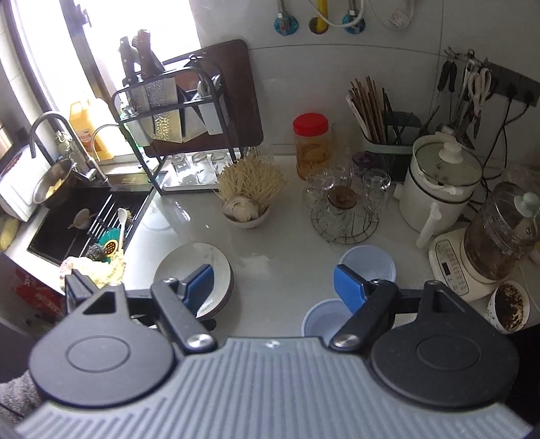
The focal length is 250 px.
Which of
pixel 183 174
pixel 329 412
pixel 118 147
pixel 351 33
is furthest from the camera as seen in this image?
pixel 118 147

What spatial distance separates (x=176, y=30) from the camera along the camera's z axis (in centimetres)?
51.8

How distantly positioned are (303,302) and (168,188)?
1.755 feet

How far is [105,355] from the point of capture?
4.2 cm

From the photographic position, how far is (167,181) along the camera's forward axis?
2.510ft

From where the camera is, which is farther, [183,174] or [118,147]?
[118,147]

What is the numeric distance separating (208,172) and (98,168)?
51.6cm

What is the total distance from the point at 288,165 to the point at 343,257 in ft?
1.197

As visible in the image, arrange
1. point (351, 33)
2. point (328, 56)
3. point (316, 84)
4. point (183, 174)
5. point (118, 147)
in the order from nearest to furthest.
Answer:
point (351, 33) < point (328, 56) < point (316, 84) < point (183, 174) < point (118, 147)

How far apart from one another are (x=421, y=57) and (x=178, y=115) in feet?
2.008

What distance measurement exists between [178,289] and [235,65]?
0.588 metres

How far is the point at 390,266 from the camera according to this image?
0.459m

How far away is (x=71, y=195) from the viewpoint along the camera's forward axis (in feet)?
2.966

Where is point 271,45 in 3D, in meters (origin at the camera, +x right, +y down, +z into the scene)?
(-0.005, -0.394, 0.516)

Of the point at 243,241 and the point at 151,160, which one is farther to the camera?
the point at 151,160

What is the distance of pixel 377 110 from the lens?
0.534 meters

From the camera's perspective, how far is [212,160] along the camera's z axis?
0.710m

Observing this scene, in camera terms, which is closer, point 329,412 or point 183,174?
point 329,412

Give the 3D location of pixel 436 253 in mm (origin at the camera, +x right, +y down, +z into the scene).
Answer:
(356, 100, 458)

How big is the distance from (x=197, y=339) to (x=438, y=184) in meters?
0.506

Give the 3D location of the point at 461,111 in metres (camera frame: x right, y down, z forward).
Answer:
(0.450, -0.230, 0.443)

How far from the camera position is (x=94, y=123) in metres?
0.761

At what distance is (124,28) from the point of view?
0.567m
